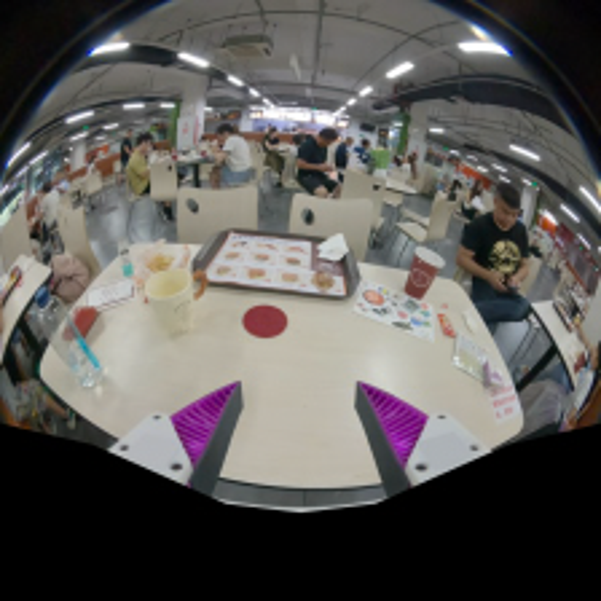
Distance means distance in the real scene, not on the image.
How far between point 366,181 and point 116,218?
149.27 inches

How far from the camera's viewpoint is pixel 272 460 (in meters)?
0.27

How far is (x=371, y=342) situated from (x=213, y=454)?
0.42 m

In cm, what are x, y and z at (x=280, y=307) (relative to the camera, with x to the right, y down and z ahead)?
(-4.6, 1.7, 50.4)

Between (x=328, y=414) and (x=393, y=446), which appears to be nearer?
(x=393, y=446)

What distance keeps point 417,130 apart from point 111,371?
7.33 m

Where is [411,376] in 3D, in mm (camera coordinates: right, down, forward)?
(212, 150, 400)

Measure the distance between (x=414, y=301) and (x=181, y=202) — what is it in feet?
3.02

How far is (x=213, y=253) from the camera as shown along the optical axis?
620 millimetres

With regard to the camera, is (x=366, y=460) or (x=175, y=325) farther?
(x=175, y=325)

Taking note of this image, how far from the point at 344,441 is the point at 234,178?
285.4 cm

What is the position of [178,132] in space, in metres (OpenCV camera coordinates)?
(-3.620, -4.876, 4.758)

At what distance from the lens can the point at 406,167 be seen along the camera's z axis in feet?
11.99

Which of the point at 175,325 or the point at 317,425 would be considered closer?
the point at 317,425

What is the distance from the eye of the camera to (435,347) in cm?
46.5

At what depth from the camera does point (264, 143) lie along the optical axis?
3624mm

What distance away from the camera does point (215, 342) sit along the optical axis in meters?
0.41

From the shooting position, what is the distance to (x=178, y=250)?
2.040ft

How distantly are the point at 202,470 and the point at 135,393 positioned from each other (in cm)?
34.9

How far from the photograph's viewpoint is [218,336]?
16.58 inches

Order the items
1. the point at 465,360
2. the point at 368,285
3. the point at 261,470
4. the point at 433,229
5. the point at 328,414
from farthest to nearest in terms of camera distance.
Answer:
the point at 433,229 → the point at 368,285 → the point at 465,360 → the point at 328,414 → the point at 261,470

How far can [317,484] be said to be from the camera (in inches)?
9.59

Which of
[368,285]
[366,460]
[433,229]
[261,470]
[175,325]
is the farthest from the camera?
[433,229]
